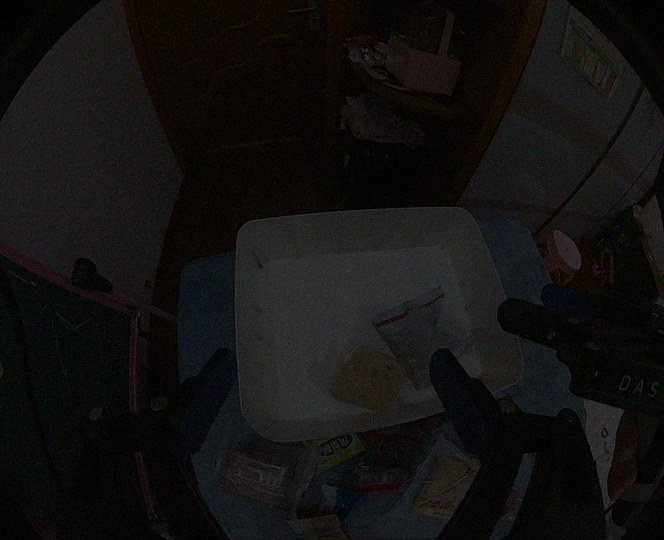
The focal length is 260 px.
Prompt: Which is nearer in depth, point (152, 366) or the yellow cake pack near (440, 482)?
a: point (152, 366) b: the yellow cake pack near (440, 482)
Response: b

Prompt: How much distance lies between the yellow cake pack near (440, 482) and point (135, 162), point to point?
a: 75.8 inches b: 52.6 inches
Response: b

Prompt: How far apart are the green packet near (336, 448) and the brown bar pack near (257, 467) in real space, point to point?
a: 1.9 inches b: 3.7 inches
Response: b

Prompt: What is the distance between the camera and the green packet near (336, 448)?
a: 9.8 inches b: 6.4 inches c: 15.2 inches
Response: a

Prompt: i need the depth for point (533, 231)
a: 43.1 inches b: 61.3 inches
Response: a

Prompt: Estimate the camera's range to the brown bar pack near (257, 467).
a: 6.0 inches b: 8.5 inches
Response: b

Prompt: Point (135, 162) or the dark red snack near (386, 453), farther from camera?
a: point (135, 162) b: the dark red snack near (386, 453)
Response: a

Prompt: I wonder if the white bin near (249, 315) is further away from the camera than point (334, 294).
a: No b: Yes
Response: a

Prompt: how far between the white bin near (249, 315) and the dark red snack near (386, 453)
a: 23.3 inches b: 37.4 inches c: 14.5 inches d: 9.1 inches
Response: d

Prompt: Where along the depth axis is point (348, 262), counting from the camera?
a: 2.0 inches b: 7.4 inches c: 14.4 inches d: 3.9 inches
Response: c

